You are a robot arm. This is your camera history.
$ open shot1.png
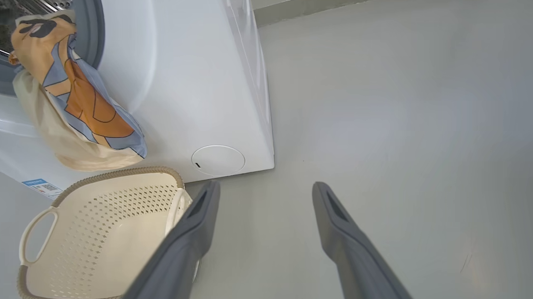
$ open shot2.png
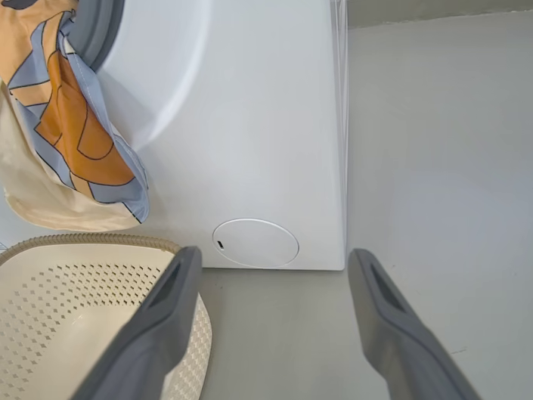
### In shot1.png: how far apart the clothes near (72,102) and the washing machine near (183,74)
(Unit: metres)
About 0.163 meters, straight-line.

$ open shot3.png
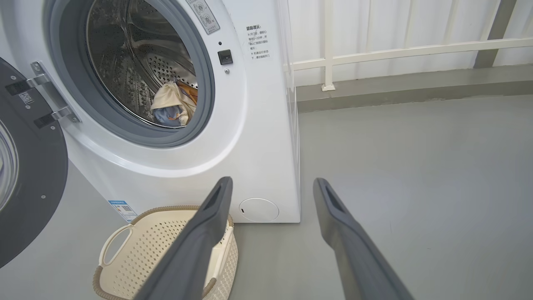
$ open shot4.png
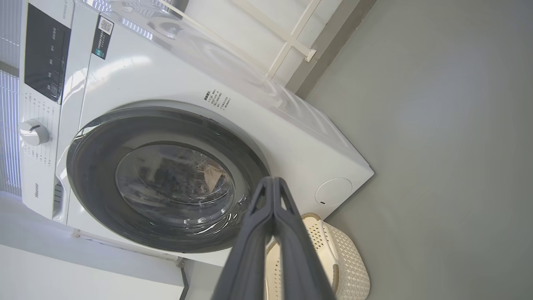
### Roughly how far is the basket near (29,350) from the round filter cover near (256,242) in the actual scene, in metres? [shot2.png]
Approximately 0.325 meters.

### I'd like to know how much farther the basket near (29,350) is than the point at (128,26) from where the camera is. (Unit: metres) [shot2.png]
About 0.185 meters.

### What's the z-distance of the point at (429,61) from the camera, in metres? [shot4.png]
Estimated at 0.558 meters.

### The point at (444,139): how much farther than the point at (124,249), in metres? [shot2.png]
Something like 0.199 meters.

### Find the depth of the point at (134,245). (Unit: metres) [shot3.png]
The point at (134,245) sits about 0.493 meters away.

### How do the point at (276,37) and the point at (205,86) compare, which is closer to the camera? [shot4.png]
It looks like the point at (205,86) is nearer.

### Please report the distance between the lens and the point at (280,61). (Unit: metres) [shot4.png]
It's 1.073 meters away.

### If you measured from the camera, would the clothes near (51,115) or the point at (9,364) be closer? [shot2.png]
The clothes near (51,115) is closer to the camera.

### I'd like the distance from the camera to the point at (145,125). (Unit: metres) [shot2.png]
Depth: 0.339 meters.

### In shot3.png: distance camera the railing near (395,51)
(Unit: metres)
Around 1.010 meters.

